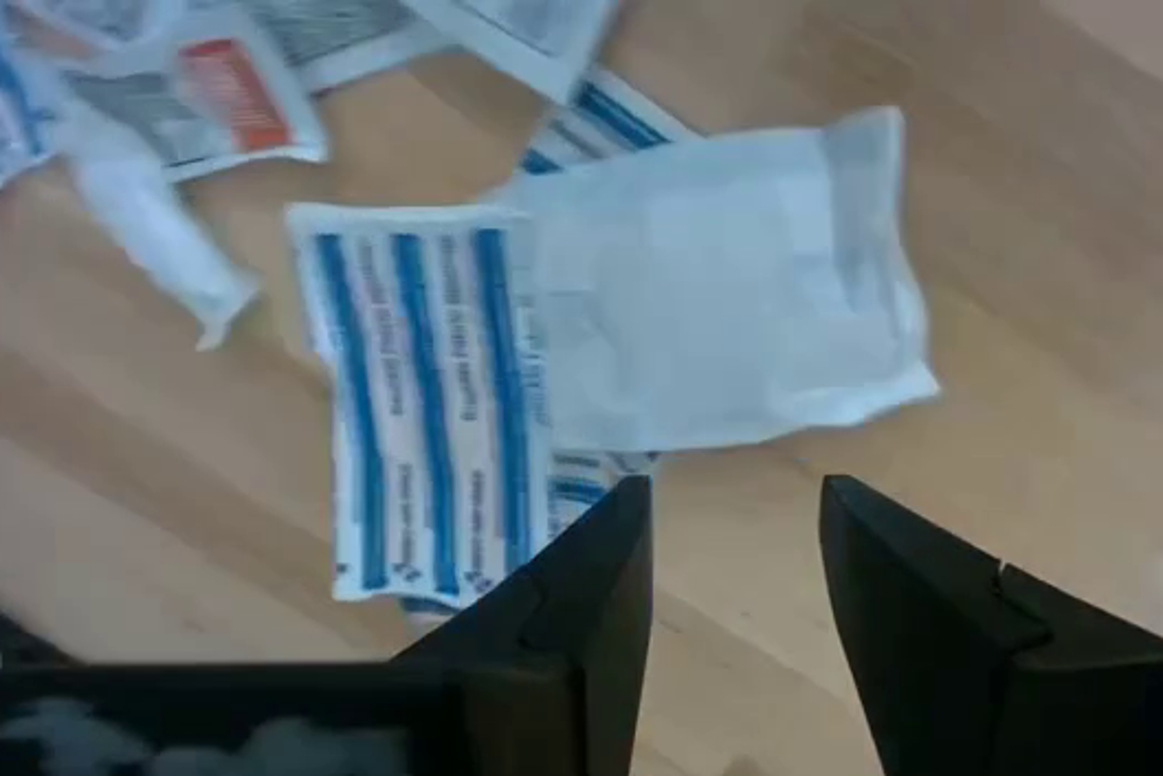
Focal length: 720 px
Question: Which side of the plain white packet at (735, 315) needs a block so the blue-striped knuckle bandage packet at (412, 273) can't slide sideways into it, right or left, from the camera's view?
(A) right
(B) left
Answer: (B) left

Question: Scanning the image column by column from right to left, which do you reach first, the blue-striped knuckle bandage packet at (412, 273) or the plain white packet at (735, 315)?
(A) the plain white packet
(B) the blue-striped knuckle bandage packet
Answer: (A) the plain white packet

